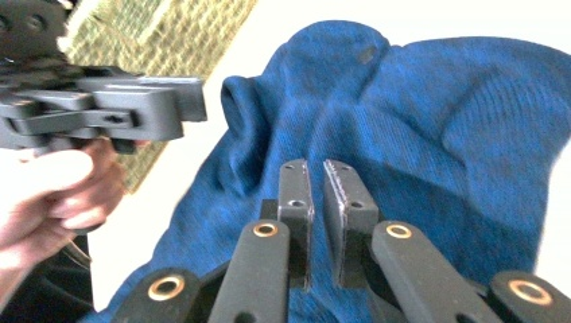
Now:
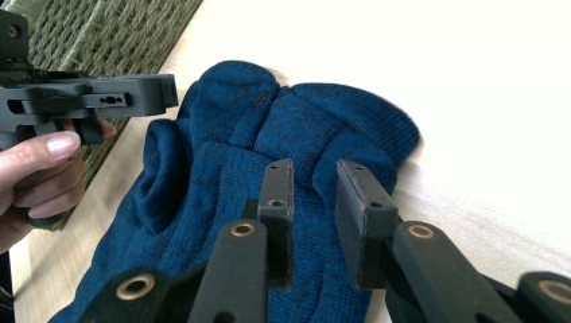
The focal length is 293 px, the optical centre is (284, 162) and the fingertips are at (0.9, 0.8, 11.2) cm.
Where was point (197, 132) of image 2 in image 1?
[292, 85]
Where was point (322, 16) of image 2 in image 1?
out of view
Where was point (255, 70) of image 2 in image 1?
[359, 28]
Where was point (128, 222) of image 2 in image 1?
[209, 186]
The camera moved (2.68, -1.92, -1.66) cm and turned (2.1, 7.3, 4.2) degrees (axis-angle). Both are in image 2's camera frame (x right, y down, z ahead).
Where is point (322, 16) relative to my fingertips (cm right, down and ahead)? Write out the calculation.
Same point in image 1: out of view, so can't triangulate
Depth ~ 19.3 cm
Right of the camera = (x - centre x) * depth / focal length = (322 - 284) * 19.3 / 293 = 2.5 cm
Down from the camera = (y - centre y) * depth / focal length = (16 - 162) * 19.3 / 293 = -9.6 cm
Offset = (right, down, depth) - fingertips = (2.5, -9.6, 19.3) - (0.9, 0.8, 11.2) = (1.6, -10.4, 8.1) cm
Between the fingers? no
